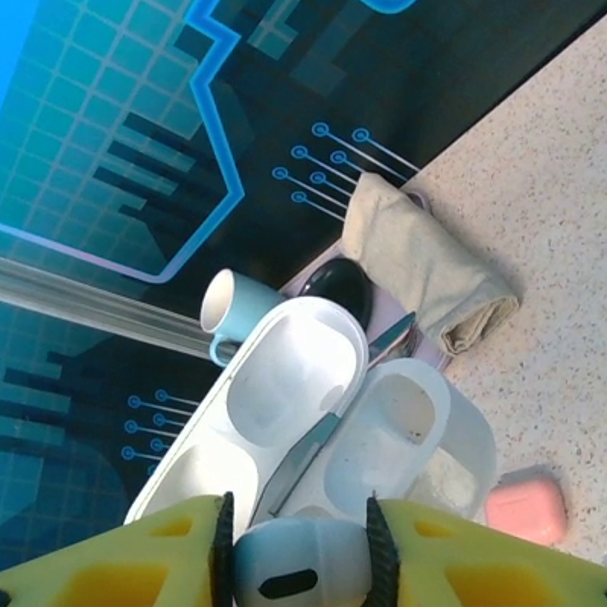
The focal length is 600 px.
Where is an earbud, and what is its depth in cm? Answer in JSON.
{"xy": [298, 568], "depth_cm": 8.4}
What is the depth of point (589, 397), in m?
0.419
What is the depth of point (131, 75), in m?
0.560
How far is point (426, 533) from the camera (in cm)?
7.9
